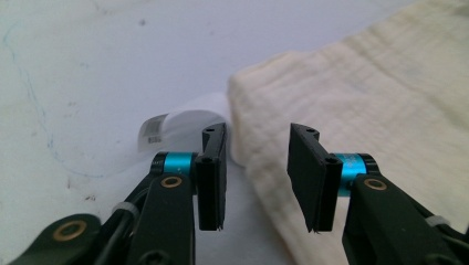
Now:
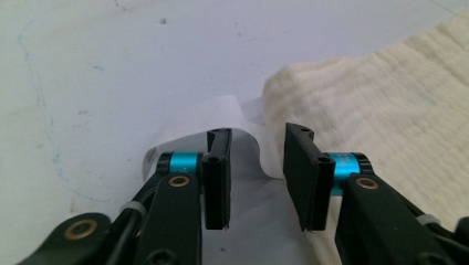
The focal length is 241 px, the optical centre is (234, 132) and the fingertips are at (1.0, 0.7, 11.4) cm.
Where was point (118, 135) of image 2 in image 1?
[107, 121]
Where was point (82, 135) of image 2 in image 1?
[73, 123]
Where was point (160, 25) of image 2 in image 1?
[139, 26]
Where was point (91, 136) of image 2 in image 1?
[82, 123]
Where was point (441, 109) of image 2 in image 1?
[371, 96]
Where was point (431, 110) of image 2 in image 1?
[363, 97]
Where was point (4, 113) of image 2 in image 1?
out of view
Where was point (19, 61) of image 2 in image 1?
[6, 60]
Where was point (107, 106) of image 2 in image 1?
[95, 98]
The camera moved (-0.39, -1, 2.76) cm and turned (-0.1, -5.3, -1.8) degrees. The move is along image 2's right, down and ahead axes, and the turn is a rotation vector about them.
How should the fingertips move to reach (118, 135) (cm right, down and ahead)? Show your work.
In image 1: (107, 121)
Lens distortion: small, but the point shifts too little to triangulate reliably
Depth by eye ≈ 12.6 cm
Right of the camera = (x - centre x) × depth / focal length = (118 - 234) × 12.6 / 241 = -6.1 cm
Down from the camera = (y - centre y) × depth / focal length = (135 - 132) × 12.6 / 241 = 0.2 cm
From the fingertips = (right, down, depth) - fingertips = (-6.1, 0.2, 12.6) - (1.0, 0.7, 11.4) = (-7.1, -0.5, 1.2) cm
Between the fingers? no
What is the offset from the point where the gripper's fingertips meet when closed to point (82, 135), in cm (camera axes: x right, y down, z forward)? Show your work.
In image 1: (73, 123)
Lens distortion: small
With the camera's turn undone = (73, 123) rotated by (0.1, 5.3, 1.8) degrees = (104, 119)
Disparity in x = 104 - 82 = 22 px
Pixels from centre = 104 - 234 = -130 px
Depth = (focal length × move right - pixels from centre × move ahead) / disparity = (241 × (-0.39) - (-130) × 2.76) / 22 = (-93.99 - (-358.8)) / 22 = 264.81 / 22 = 12.0 cm
Right of the camera = (x - centre x) × depth / focal length = (82 - 234) × 12.0 / 241 = -7.6 cm
Down from the camera = (y - centre y) × depth / focal length = (135 - 132) × 12.0 / 241 = 0.1 cm
From the fingertips = (right, down, depth) - fingertips = (-7.6, 0.1, 12.0) - (1.0, 0.7, 11.4) = (-8.6, -0.6, 0.6) cm
Between the fingers? no
